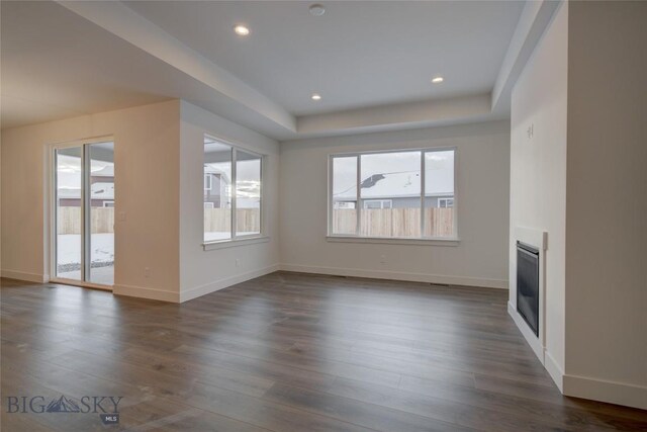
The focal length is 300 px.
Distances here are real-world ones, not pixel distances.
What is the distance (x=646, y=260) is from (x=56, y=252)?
742 cm

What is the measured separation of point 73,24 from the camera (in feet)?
7.86

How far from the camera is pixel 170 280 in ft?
13.4

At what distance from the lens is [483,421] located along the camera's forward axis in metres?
1.73

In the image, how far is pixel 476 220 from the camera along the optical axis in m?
5.03

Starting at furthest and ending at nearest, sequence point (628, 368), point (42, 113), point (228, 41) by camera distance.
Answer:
point (42, 113) → point (228, 41) → point (628, 368)

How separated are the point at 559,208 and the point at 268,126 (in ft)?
14.3

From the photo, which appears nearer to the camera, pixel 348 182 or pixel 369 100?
pixel 369 100

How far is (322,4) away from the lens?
2.57 m

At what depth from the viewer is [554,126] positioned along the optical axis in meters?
2.25

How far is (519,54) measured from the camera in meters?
2.85

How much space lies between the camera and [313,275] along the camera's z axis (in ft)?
19.4

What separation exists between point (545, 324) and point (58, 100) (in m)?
6.11

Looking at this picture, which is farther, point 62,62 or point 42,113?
point 42,113

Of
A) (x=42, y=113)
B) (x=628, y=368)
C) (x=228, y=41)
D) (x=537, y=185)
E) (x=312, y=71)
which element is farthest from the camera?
(x=42, y=113)

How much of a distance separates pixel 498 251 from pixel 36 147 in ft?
26.3

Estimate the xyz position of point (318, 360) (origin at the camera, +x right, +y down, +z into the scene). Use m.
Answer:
(-0.04, 1.17, 2.46)

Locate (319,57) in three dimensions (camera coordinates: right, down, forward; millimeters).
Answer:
(-41, -1819, 3463)

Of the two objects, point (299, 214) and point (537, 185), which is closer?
point (537, 185)

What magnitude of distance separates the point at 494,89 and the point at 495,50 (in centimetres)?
100

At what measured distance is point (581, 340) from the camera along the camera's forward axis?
1986 mm

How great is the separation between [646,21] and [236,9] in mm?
2933

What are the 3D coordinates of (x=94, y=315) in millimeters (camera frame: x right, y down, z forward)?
(-2656, 1149, 3504)
